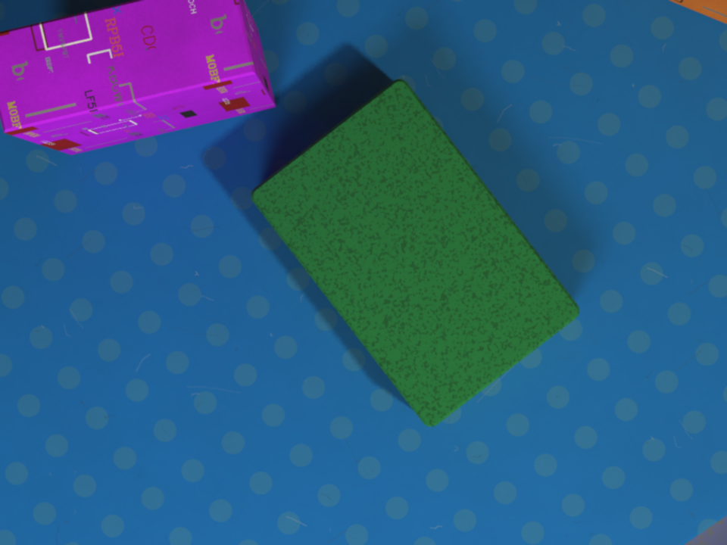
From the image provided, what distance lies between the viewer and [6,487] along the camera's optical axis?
1.575 feet

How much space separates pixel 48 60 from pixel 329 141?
0.107 metres

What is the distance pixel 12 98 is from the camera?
0.387 metres

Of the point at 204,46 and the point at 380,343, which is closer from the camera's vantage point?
the point at 204,46

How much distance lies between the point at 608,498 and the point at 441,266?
110mm

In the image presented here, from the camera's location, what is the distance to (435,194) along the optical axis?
0.453m

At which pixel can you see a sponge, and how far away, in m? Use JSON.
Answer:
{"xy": [415, 253], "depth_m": 0.453}

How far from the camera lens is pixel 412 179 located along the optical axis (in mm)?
453

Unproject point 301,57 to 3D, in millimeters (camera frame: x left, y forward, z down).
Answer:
(23, 477, -79)

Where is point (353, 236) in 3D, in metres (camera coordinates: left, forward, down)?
(0.004, 0.453, -0.013)

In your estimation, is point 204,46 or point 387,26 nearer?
point 204,46

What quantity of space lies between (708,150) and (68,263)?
24.0 cm

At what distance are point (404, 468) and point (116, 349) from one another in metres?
0.116

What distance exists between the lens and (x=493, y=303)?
45.3cm

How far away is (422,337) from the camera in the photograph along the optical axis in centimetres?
45.3

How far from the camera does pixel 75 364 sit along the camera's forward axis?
18.87 inches

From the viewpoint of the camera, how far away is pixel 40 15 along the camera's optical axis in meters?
0.477
